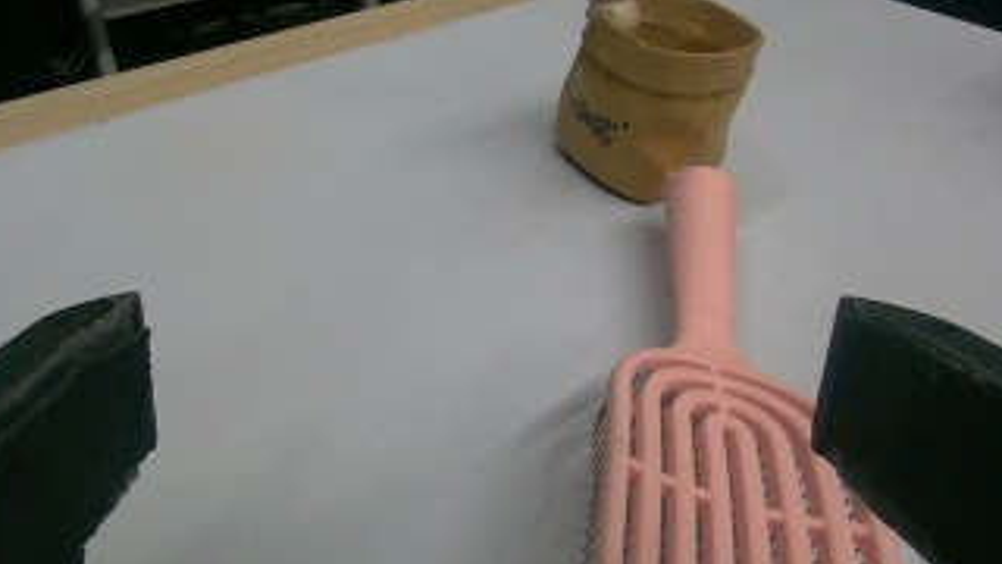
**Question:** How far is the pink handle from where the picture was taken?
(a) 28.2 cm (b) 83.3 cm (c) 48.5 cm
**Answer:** a

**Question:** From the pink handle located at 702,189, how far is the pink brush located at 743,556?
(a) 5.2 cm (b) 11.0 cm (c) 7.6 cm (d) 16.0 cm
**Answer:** d

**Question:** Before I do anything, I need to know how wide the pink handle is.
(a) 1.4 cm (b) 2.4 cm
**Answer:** b

